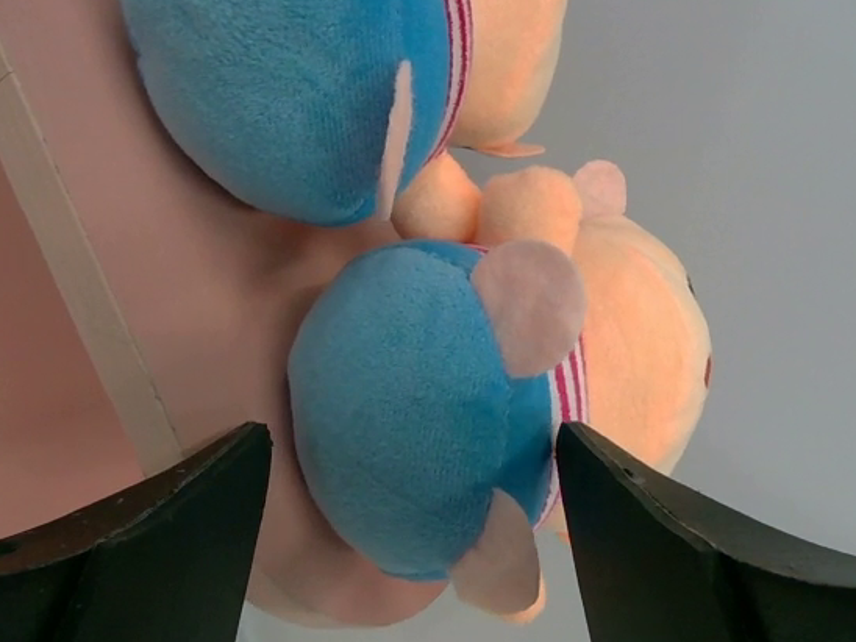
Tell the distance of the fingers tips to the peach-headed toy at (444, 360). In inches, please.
0.9
